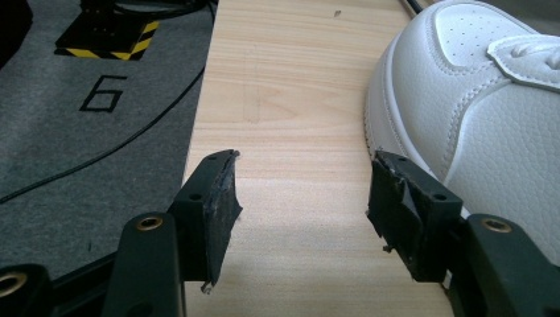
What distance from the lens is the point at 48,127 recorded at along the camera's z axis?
95.9 centimetres

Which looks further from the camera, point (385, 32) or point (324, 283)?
point (385, 32)

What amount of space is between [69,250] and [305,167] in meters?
0.837

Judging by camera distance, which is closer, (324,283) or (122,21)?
(324,283)

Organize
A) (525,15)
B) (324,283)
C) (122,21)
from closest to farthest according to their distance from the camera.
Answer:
(324,283) < (525,15) < (122,21)

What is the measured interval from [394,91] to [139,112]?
3.482 ft

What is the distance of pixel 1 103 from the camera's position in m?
1.005

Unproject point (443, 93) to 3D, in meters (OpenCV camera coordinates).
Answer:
(0.071, -0.029, 0.125)

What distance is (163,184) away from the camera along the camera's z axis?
0.872 metres

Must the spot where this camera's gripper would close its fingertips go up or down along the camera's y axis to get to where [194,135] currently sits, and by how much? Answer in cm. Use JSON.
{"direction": "up", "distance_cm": 2.1}

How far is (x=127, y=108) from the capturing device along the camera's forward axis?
104.2cm

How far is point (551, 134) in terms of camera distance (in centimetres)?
9.1

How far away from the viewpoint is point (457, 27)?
0.490 ft

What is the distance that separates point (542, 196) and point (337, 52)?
17.4cm

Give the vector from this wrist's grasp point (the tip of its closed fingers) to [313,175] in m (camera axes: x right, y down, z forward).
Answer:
(0.008, 0.001, 0.038)

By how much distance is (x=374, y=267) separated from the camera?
0.409ft

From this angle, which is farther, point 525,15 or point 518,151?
point 525,15

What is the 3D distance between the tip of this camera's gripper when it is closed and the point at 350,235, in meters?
0.041

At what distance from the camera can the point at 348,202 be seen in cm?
14.3

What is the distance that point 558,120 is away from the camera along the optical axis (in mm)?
91

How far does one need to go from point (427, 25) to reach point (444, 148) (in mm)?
80

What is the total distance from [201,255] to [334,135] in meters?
0.119

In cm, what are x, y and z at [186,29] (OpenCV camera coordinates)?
(-46.2, -64.2, 141.6)

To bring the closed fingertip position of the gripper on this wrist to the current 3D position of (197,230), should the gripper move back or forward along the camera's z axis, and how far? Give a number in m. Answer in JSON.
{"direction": "back", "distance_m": 0.043}

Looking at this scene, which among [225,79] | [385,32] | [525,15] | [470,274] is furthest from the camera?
[525,15]

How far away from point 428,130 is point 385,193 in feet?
0.171

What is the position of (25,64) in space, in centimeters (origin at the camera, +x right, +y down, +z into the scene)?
(-101.8, -38.0, 114.0)
